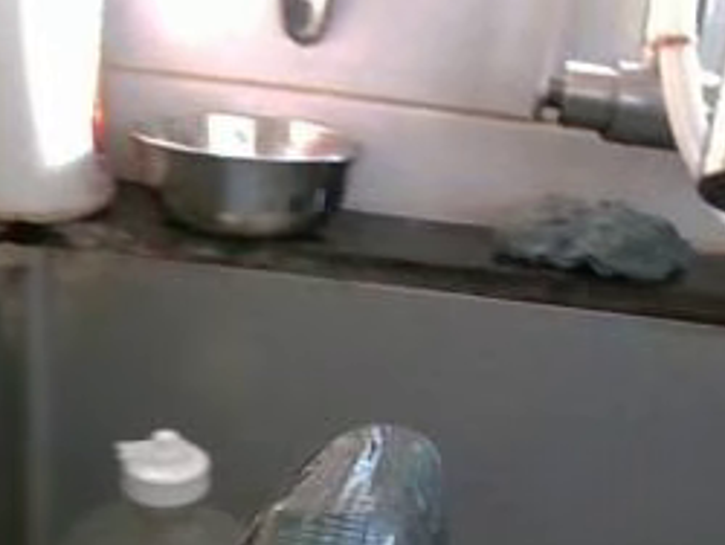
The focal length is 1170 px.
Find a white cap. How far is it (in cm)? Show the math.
Pixel: (166, 468)
Endpoints: (123, 476), (209, 462)
Size in pixels = sqrt((209 - 123)**2 + (476 - 462)**2) = 87 px
True size ~ 2.8 cm
Distance = focal length * true size / size in pixels = 1170 * 2.8 / 87 = 37.7 cm
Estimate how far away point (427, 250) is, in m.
0.441
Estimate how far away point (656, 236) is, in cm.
43.6
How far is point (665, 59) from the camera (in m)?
0.397
